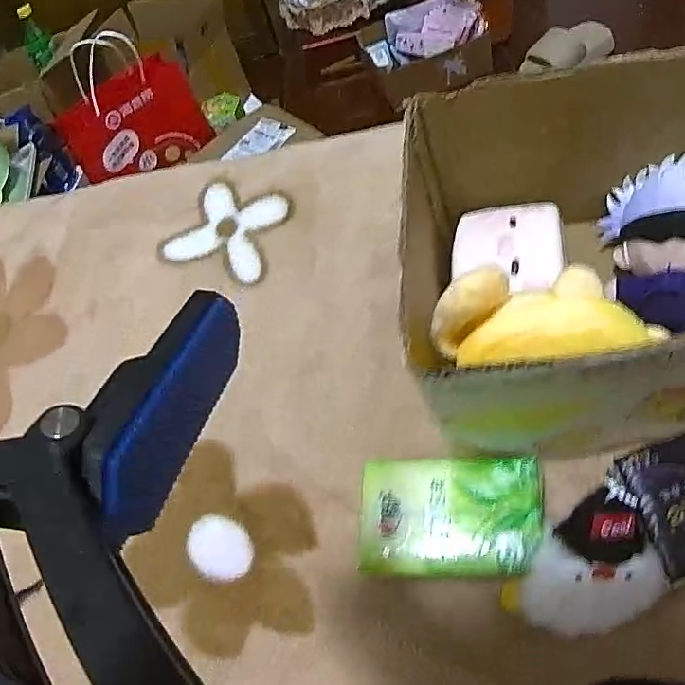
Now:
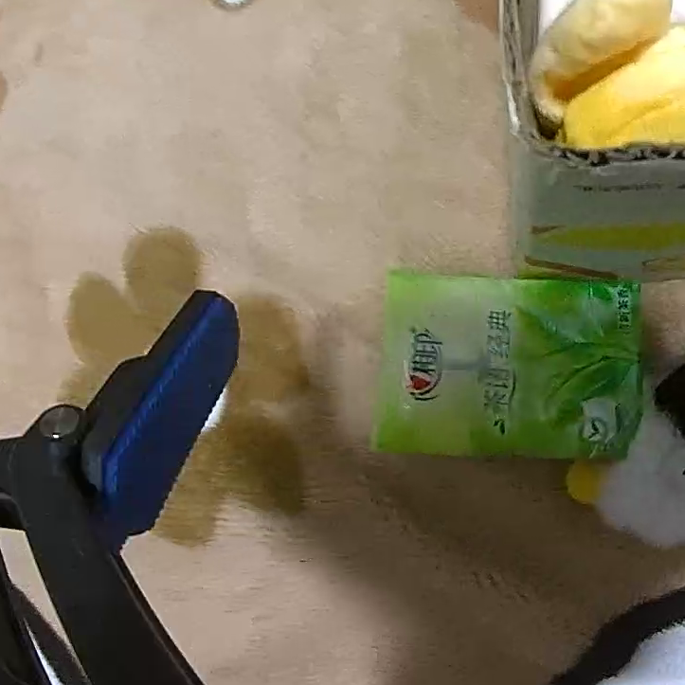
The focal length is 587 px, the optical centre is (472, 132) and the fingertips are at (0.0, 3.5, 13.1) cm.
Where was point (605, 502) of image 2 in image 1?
[525, 607]
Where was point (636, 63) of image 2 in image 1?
[490, 320]
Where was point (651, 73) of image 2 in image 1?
[496, 326]
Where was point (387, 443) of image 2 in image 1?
[366, 570]
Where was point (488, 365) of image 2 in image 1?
[432, 515]
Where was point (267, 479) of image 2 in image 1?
[284, 608]
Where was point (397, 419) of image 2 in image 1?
[373, 554]
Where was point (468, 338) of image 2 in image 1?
[418, 498]
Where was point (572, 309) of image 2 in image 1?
[488, 476]
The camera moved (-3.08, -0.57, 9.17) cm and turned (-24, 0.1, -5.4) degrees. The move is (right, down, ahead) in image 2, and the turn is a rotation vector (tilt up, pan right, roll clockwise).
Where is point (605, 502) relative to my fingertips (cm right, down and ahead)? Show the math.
Match in image 1: (525, 607)
Lens distortion: too large to triangulate
Depth ~ 13.3 cm
Right of the camera ~ 3.6 cm
Down from the camera ~ 10.0 cm
From the fingertips = (right, down, depth) - fingertips = (3.6, 10.0, 13.3) - (0.0, 3.5, 13.1) = (3.6, 6.5, 0.2) cm
Between the fingers? no
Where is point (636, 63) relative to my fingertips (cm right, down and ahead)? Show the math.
Match in image 1: (490, 320)
Lens distortion: small
Without the rotation = (490, 320) rotated by (24, -0.1, 5.4) degrees = (483, 69)
Shift in x = 483 - 636 = -153 px
Pixels from centre = 483 - 472 = 11 px
Depth = (focal length * move right - pixels from centre * move ahead) / shift = (587 * (-3.08) - 11 * 9.17) / (-153) = (-1807.96 - 100.87) / (-153) = -1908.83 / (-153) = 12.5 cm
Right of the camera = (x - centre x) * depth / focal length = (636 - 472) * 12.5 / 587 = 3.5 cm
Down from the camera = (y - centre y) * depth / focal length = (63 - 132) * 12.5 / 587 = -1.5 cm
From the fingertips = (right, down, depth) - fingertips = (3.5, -1.5, 12.5) - (0.0, 3.5, 13.1) = (3.5, -5.0, -0.6) cm
Between the fingers? no
